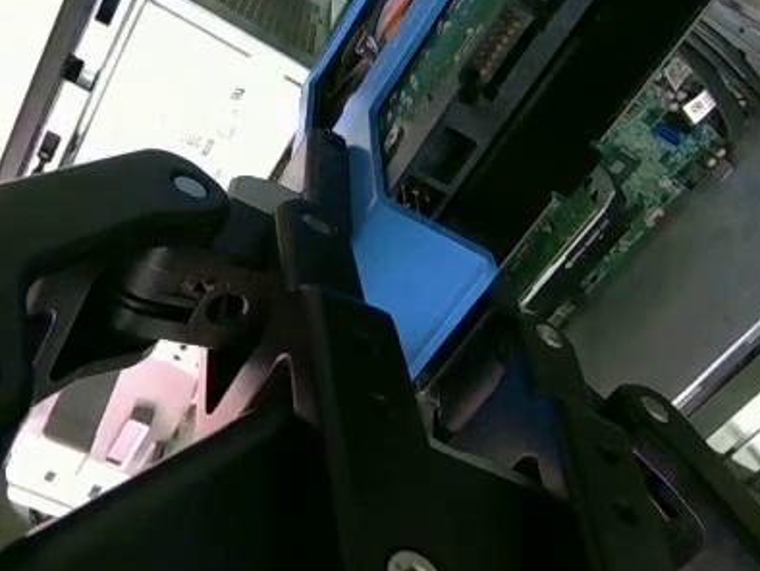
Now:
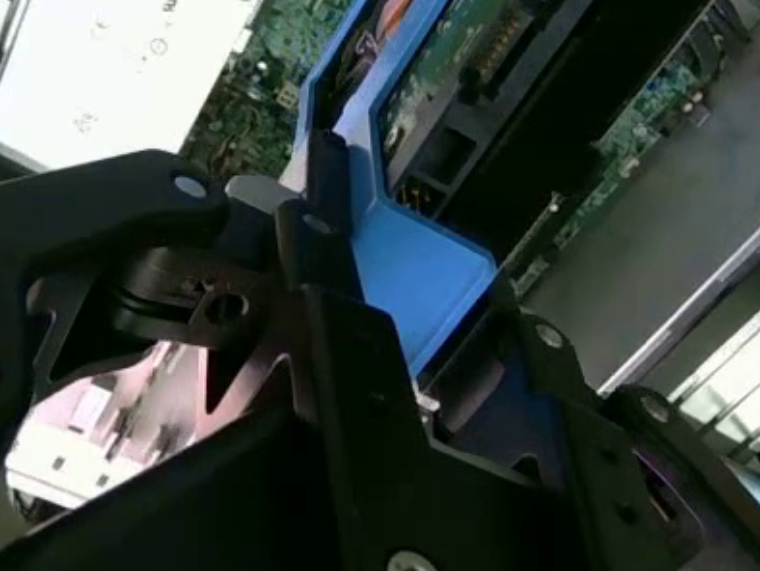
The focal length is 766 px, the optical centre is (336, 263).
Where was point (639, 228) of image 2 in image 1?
[665, 278]
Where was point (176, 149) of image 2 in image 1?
hidden
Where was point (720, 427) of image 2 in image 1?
[736, 456]
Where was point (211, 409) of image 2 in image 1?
on the gripper
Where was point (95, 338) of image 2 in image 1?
on the gripper
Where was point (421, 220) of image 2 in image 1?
moved
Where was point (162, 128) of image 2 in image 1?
hidden
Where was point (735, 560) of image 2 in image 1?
on the gripper
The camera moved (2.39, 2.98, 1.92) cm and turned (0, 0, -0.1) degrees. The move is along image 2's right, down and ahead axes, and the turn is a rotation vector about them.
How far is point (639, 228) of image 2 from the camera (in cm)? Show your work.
Match in image 1: (665, 278)
Lens distortion: small
Without the rotation = (665, 278) rotated by (0, 0, 0.1) degrees = (665, 279)
Disparity in y = 279 − 228 = 51 px
Pixels from centre = 279 − 263 = 16 px
Depth = (focal length × move down − pixels from centre × move ahead) ÷ disparity = (766 × 2.98 − 16 × 1.92) ÷ 51 = (2282.68 − 30.72) ÷ 51 = 2251.96 ÷ 51 = 44.2 cm
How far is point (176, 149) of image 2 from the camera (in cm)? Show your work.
Match in image 1: hidden, so can't triangulate
Estimated depth ≈ 32.3 cm
